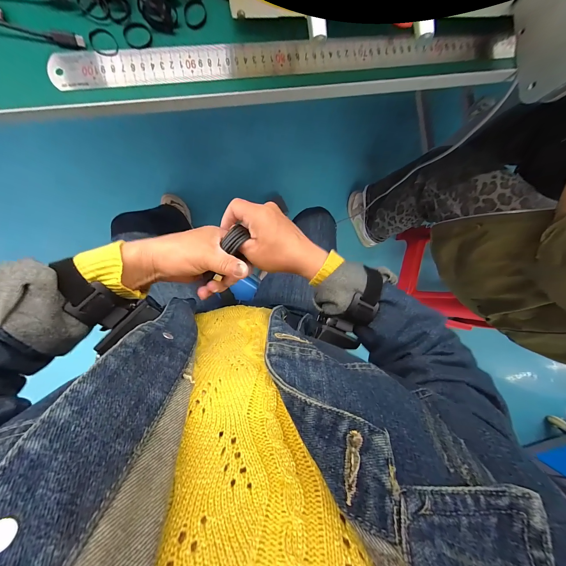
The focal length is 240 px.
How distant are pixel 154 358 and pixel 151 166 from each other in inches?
48.50

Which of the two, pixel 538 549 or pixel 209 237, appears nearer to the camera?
pixel 538 549

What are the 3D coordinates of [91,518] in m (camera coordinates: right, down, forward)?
(-0.066, 0.081, 0.084)

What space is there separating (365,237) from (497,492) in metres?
0.984

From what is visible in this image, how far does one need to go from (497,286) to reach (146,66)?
0.697 m

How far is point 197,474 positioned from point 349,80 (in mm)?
401

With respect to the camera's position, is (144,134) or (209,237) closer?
(209,237)

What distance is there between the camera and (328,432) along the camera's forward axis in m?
0.123

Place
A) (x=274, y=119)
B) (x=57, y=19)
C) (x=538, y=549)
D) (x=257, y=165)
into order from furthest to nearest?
(x=257, y=165)
(x=274, y=119)
(x=57, y=19)
(x=538, y=549)

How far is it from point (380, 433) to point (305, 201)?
1015 millimetres

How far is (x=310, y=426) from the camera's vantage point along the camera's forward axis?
0.124 m

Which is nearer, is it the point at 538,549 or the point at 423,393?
the point at 538,549

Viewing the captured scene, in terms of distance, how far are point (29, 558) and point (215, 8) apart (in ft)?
1.414

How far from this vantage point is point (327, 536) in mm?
111

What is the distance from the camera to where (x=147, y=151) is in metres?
0.995

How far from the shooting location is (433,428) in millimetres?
155

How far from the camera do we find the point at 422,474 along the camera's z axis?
0.131 metres

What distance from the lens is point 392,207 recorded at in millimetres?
789

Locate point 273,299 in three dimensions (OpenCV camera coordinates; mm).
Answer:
(-19, 32, 464)

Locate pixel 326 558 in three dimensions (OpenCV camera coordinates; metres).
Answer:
(0.019, 0.119, 0.105)

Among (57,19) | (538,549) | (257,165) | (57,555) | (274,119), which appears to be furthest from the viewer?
(257,165)

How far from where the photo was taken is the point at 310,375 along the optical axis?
0.163m

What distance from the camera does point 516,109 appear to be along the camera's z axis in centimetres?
70.2
